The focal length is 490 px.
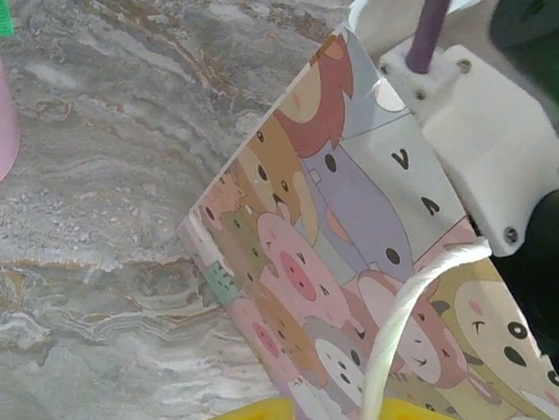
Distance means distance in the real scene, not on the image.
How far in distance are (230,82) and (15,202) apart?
0.19 meters

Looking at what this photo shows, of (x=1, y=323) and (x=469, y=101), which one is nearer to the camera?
(x=469, y=101)

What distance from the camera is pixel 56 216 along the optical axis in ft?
1.13

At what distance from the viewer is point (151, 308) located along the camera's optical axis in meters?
0.35

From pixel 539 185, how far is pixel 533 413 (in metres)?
0.08

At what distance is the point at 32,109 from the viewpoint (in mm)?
357

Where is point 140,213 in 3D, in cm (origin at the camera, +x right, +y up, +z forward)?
(-10.0, -0.3, 36.5)

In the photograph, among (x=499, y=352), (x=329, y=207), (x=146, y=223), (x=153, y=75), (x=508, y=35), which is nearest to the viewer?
(x=508, y=35)

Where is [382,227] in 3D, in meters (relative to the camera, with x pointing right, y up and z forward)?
(0.036, -0.006, 0.168)

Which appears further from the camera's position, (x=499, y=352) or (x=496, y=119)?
(x=496, y=119)

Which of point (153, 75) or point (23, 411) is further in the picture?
point (153, 75)

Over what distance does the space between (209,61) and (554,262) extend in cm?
33.7

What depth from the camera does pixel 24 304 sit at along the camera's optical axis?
0.32m

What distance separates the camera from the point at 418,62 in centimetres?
16.0

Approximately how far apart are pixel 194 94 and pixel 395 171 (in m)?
0.29

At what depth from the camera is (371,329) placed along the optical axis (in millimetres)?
208

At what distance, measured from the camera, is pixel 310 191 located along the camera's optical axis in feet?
0.65

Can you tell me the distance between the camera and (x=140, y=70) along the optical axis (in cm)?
39.4

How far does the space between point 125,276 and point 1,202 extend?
3.55 inches

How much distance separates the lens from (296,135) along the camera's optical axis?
0.19 m

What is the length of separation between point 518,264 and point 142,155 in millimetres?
289

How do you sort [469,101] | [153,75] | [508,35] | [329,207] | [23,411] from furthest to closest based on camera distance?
[153,75] → [23,411] → [329,207] → [469,101] → [508,35]

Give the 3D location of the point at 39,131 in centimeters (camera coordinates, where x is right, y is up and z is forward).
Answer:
(-16.5, 5.4, 35.5)
